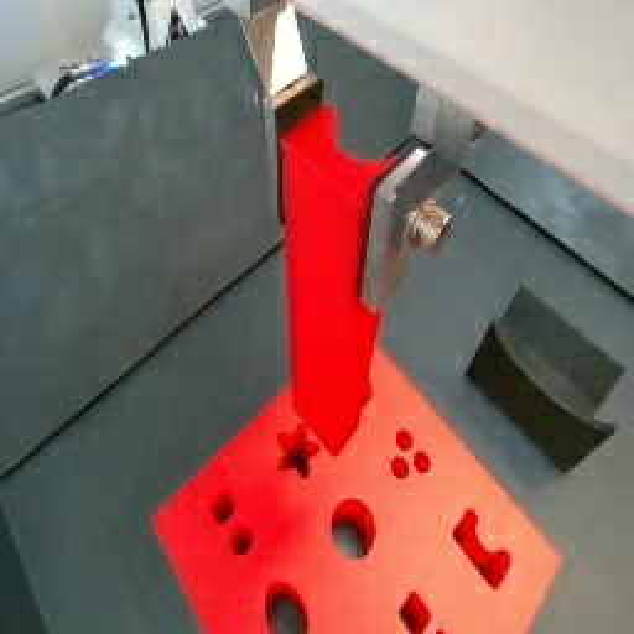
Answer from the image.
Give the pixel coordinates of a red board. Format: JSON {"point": [224, 508]}
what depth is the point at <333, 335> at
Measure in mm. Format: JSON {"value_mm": 159}
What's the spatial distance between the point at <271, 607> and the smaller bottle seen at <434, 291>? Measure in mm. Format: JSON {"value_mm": null}
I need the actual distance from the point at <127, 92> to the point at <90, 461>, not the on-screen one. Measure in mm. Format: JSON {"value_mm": 275}
